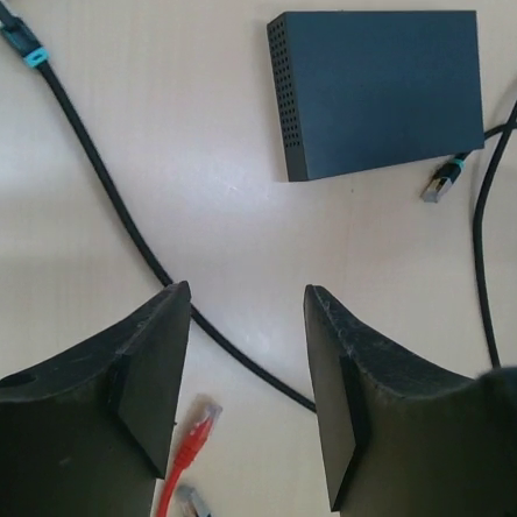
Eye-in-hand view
1. how much to nudge the hand left or right for the black vented switch located at (x=379, y=89)
8.2 cm right
2. Along the direction of approach, how far does the black vented switch located at (x=379, y=89) lie ahead of the tips?
18.5 cm
